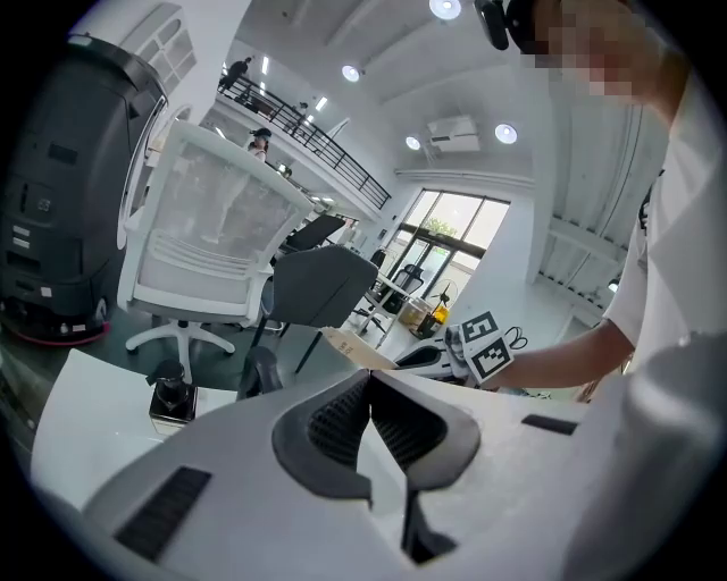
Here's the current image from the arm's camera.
Q1. Is point <502, 258> nearer the camera than point <387, 207>, or is it the reverse?
A1. point <502, 258>

Q2. Is point <372, 232> nearer the camera than point <508, 205>, or is it the reverse?
A2. point <508, 205>

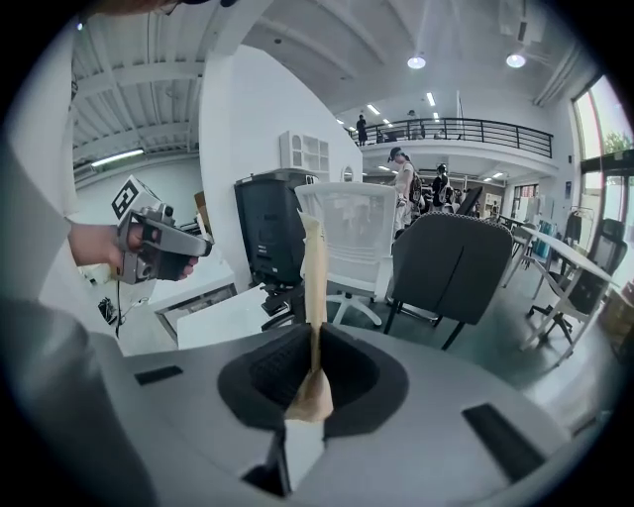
Q3. Is point <319, 303> nearer the camera than point <272, 136>, or is it the reverse?
A3. point <319, 303>

Q4. Is point <262, 164> nearer the camera than point <363, 322>, or is it the reverse?
A4. point <363, 322>

